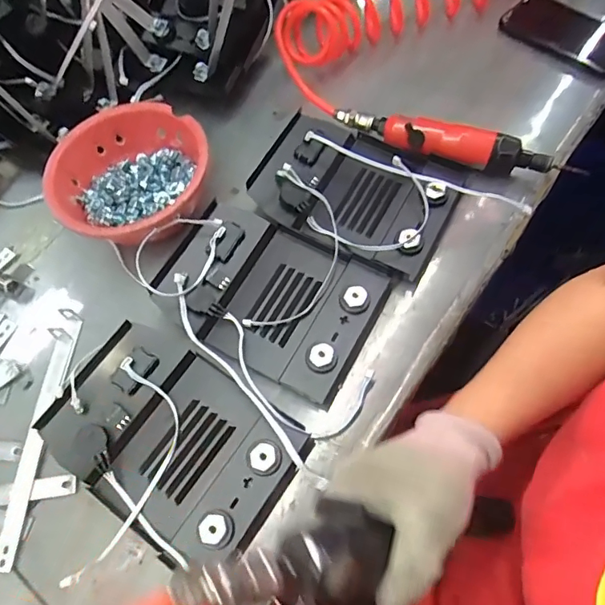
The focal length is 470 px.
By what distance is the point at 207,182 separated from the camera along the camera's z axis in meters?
0.551

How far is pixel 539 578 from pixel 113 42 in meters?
0.701

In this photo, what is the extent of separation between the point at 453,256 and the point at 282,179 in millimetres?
207

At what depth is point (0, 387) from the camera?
0.486 meters

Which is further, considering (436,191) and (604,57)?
(604,57)

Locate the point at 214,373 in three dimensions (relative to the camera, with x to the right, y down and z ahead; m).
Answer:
(-0.085, 0.069, 0.458)

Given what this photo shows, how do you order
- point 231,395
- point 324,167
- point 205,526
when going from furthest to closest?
point 324,167
point 231,395
point 205,526

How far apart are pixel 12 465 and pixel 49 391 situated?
0.075 metres

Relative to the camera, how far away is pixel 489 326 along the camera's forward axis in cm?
106.6

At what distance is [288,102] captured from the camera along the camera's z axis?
59.3 centimetres

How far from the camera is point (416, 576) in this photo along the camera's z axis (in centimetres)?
25.0

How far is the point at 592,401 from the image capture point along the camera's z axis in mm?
353

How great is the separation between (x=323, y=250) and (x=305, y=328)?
0.301ft

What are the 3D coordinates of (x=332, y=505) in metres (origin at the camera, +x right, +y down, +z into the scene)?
(0.017, 0.112, 0.260)

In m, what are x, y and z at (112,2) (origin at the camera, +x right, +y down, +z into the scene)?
(-0.233, -0.368, 0.588)

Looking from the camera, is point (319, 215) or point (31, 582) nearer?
point (31, 582)

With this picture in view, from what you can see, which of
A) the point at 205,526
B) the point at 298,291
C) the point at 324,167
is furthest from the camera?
the point at 324,167

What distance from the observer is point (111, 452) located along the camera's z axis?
0.427 meters

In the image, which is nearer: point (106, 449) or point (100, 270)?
point (106, 449)

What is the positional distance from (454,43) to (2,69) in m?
0.589

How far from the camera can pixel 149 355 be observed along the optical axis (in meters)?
0.458

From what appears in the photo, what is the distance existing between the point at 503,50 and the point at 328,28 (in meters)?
0.228

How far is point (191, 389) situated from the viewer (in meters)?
0.456
